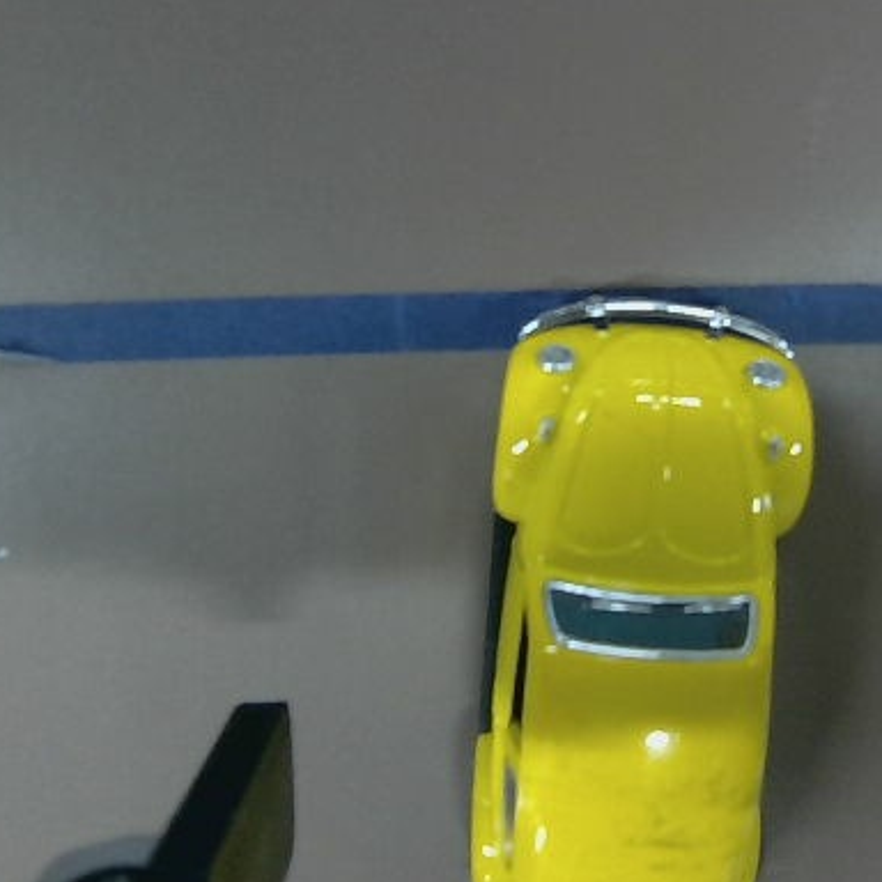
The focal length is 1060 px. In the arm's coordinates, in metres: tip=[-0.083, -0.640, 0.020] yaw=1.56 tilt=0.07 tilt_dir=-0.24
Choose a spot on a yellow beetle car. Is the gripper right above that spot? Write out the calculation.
Yellow beetle car: pixel (653, 455)
Going straight down, the gripper lands at: (607, 727)
Gap right in the picture ≈ 0.007 m
Gap up in the picture ≈ 0.044 m
Picture right, in the arm's axes = (cos(yaw), sin(yaw)) = (cos(1.56), sin(1.56)) = (0.011, 1.000)
Picture up, in the arm's axes = (-sin(yaw), cos(yaw)) = (-1.000, 0.011)
Move = gap right × picture right + gap up × picture up = 0.007 × (0.011, 1.000) + 0.044 × (-1.000, 0.011) = (-0.044, 0.007) m
New position = tip + move = (-0.083, -0.640) + (-0.044, 0.007) = (-0.127, -0.633) m
Distance to move = √((-0.044)² + 0.007²) = 0.045 m
Lined up (within 0.02 m)? 0.045 ≥ 0.02, so no
